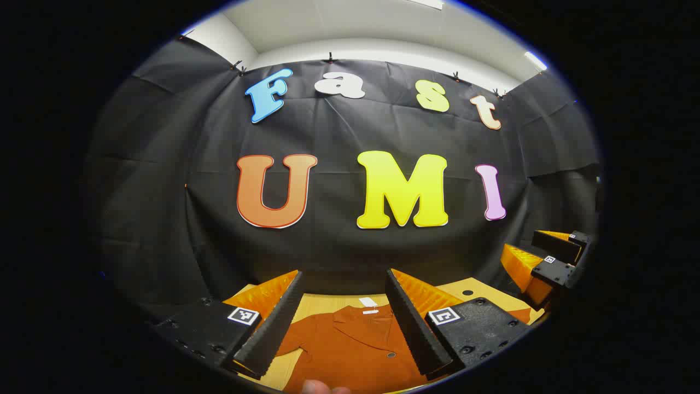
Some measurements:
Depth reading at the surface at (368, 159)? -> about 63.9 centimeters
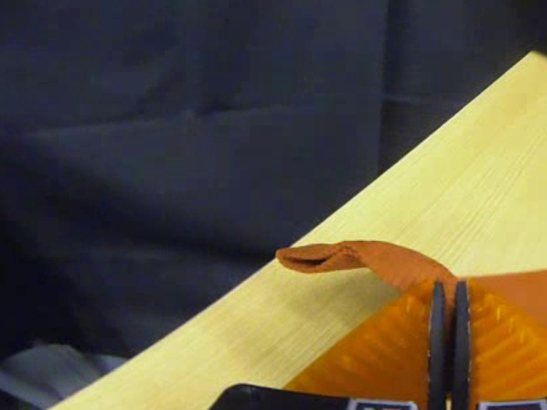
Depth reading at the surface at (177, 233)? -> about 78.9 centimeters
